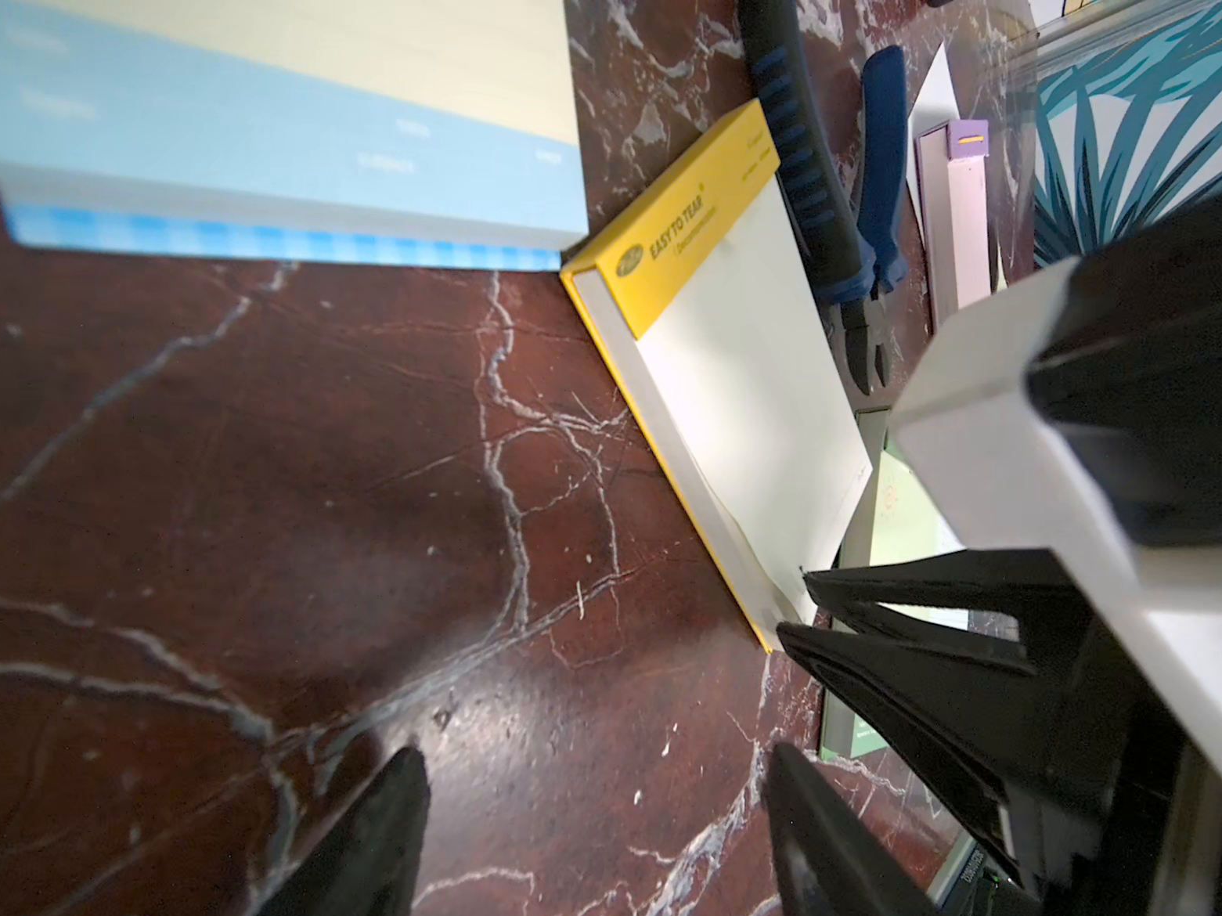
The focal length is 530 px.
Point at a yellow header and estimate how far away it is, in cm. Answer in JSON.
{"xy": [650, 249], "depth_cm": 13.2}
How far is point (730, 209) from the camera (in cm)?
15.5
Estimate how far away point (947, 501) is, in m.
0.080
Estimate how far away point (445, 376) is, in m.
0.110
